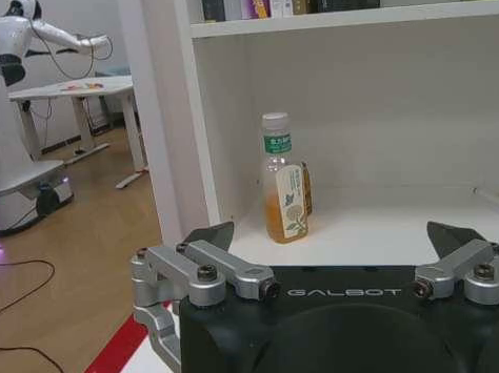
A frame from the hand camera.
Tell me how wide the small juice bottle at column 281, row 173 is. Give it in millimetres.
Around 59 millimetres across.

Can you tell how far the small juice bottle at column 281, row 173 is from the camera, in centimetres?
Depth: 61 centimetres.

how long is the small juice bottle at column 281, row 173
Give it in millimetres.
Somewhere around 202 millimetres.

